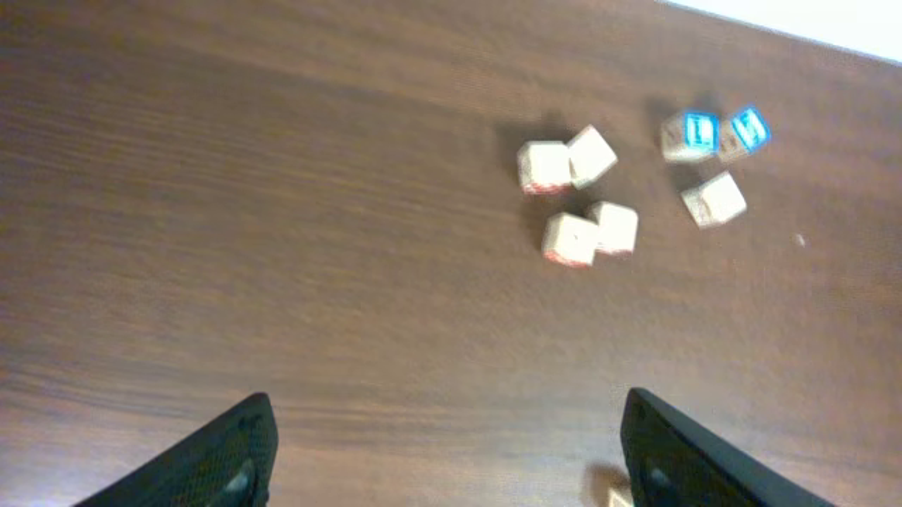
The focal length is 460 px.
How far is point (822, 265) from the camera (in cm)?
42.7
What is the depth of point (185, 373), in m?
0.322
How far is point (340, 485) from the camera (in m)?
0.332
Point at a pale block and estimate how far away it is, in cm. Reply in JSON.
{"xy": [594, 157], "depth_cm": 36.0}
